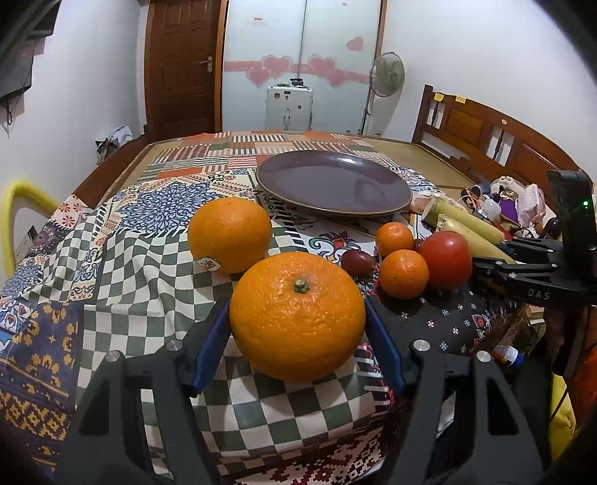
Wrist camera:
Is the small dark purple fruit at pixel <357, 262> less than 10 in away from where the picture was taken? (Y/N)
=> Y.
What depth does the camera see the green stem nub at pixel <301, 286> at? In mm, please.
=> Depth: 93 mm.
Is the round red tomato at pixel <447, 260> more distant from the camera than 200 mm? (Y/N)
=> N.
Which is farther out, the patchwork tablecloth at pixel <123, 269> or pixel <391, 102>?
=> Pixel <391, 102> is further away.
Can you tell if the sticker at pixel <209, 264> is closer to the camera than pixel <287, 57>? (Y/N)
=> Y.
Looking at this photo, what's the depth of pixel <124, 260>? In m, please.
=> Looks like 0.160 m.
